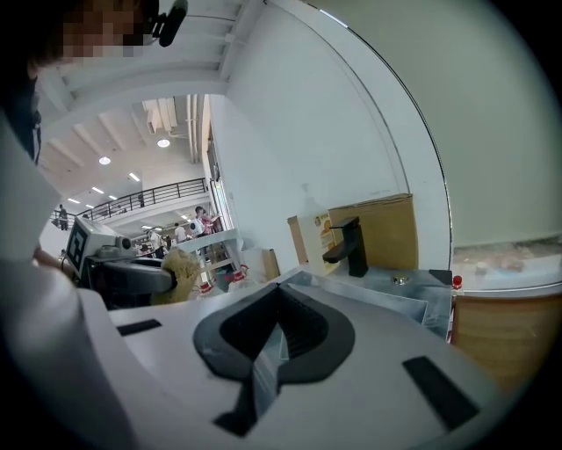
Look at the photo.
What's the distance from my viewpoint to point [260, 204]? In camera coordinates, point [260, 204] has a depth of 1.099 m.
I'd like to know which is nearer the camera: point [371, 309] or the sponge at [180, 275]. The nearer to the camera, of point [371, 309] and the sponge at [180, 275], is the sponge at [180, 275].
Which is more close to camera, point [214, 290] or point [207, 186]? Depth-wise, of point [214, 290] and point [207, 186], the nearer is point [214, 290].
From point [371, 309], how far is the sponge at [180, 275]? The actual distance between point [371, 309] and the sponge at [180, 275] is close to 0.413 m.
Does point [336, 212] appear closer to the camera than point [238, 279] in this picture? yep
